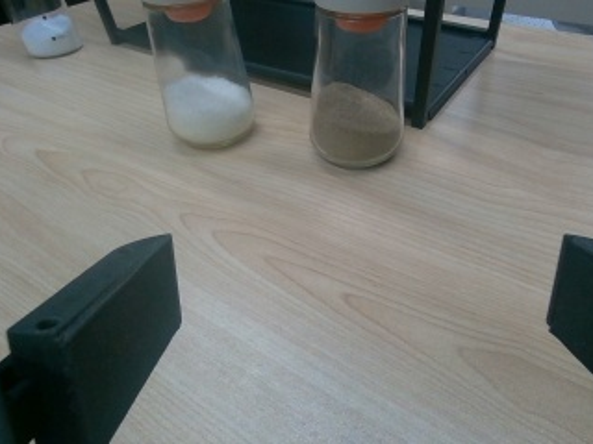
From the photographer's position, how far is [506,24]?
0.463 m

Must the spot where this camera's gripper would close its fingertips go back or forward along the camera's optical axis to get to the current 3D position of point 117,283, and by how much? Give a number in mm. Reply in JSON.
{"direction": "back", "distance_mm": 40}

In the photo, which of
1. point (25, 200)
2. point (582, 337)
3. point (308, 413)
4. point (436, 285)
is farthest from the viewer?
point (25, 200)

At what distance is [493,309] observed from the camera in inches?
7.27

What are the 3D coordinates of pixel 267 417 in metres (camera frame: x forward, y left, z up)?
(0.158, 0.011, -0.076)

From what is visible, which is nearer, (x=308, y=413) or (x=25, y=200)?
(x=308, y=413)

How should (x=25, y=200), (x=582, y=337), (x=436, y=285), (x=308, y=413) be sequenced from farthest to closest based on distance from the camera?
(x=25, y=200) > (x=436, y=285) > (x=308, y=413) > (x=582, y=337)

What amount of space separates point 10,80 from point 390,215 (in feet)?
1.320

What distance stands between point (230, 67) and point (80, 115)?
0.524 feet

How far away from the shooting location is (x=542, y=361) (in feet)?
0.539

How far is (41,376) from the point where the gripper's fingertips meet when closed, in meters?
0.076

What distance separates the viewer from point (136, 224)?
0.247m

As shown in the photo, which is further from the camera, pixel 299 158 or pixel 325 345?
pixel 299 158

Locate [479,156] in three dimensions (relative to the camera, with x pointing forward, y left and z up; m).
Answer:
(0.273, -0.128, 0.046)

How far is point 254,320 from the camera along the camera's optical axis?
0.627 feet

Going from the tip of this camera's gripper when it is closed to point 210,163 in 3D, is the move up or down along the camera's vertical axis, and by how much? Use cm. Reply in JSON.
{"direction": "up", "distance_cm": 4.8}

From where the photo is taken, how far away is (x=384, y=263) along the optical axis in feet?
0.692

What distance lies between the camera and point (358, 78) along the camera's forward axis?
9.03 inches

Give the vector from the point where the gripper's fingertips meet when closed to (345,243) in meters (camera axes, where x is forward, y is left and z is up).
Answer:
(0.113, -0.010, -0.005)

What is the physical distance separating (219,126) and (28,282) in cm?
14.7

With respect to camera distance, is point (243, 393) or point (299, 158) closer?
point (243, 393)

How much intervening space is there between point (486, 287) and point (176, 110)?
22.5 centimetres

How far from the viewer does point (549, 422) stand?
0.147m

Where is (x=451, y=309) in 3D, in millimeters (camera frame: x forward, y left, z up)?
(187, -74, -42)

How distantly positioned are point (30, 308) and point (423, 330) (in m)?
0.188

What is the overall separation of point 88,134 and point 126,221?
12.2 cm

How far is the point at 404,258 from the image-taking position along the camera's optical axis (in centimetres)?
21.3
